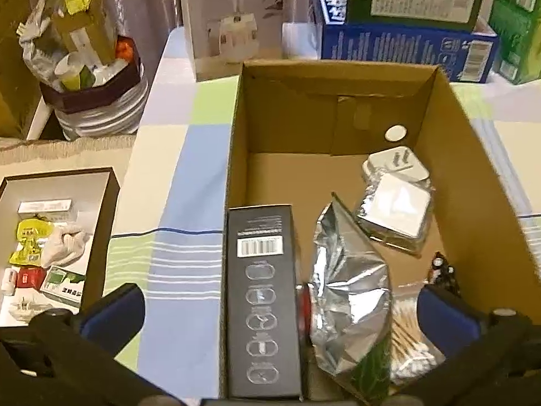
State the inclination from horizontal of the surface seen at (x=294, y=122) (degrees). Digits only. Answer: 90
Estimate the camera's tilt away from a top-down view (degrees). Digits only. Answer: 39
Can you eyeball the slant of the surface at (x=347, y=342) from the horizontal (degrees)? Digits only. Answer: 21
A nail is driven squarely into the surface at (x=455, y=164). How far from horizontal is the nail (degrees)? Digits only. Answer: 0
